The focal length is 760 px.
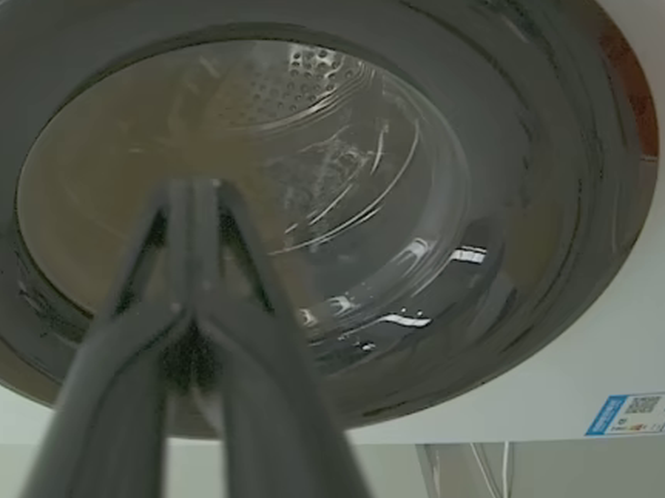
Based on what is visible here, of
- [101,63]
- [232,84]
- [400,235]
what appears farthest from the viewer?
[400,235]

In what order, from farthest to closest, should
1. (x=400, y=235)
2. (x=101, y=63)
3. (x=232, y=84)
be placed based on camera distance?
1. (x=400, y=235)
2. (x=232, y=84)
3. (x=101, y=63)

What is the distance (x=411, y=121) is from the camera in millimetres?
549

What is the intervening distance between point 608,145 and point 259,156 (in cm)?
23.2

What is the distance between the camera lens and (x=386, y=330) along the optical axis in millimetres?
628

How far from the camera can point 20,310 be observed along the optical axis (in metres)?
0.538

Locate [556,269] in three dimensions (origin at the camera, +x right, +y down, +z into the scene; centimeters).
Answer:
(14.8, 1.2, 56.1)

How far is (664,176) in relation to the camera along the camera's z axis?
0.569 metres

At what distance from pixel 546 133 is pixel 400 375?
256mm

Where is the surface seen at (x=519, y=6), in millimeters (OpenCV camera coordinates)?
(90, -120, 389)

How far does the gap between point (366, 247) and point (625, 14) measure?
0.859 feet

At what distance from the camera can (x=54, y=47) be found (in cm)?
36.7

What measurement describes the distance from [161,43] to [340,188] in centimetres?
24.2

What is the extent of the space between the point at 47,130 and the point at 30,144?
0.029 m

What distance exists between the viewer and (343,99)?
1.768 feet

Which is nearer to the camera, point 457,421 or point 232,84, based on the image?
point 232,84

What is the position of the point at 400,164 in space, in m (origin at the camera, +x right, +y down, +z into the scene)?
(0.048, -0.063, 0.580)

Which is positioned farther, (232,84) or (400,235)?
(400,235)

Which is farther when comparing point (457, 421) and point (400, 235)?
point (457, 421)

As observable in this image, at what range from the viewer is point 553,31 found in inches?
15.80

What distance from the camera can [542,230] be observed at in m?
0.532

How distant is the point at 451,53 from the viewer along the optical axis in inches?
16.33

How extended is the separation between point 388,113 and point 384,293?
0.507 feet
